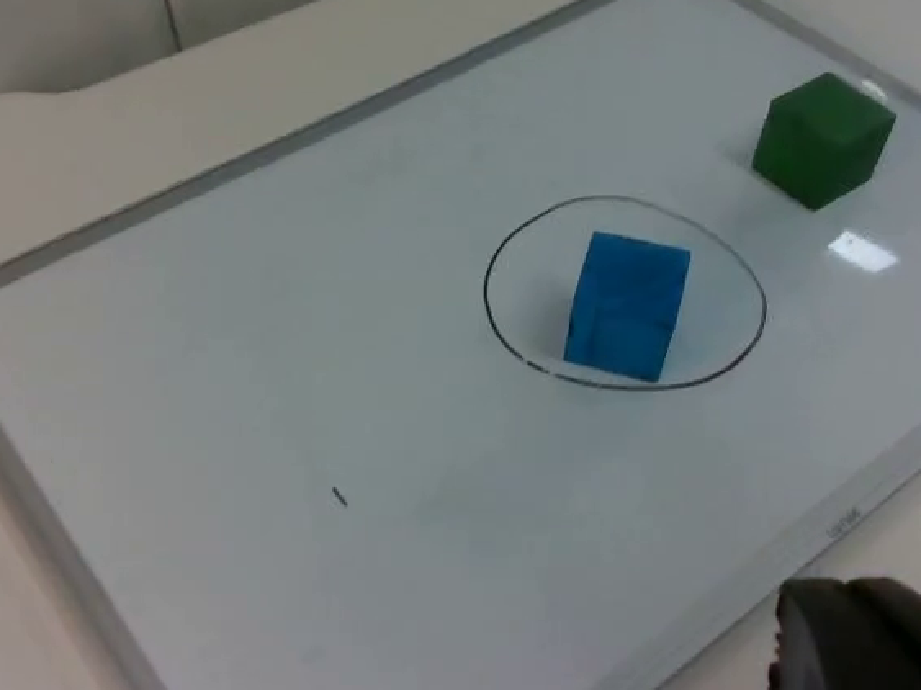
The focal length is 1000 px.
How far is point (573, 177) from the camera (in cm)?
59.6
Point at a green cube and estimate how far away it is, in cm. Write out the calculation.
Position in the image: (823, 139)
Opposite edges: (769, 108), (873, 173)
Span in the image = sqrt((873 - 769)**2 + (173 - 108)**2) = 123 px
True span ~ 7.3 cm
Depth = focal length * true span / span in the image = 1000 * 7.3 / 123 = 59.3 cm
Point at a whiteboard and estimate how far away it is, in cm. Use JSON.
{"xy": [249, 391], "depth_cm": 49.8}
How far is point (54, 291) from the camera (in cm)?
54.0
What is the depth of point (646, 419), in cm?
48.7
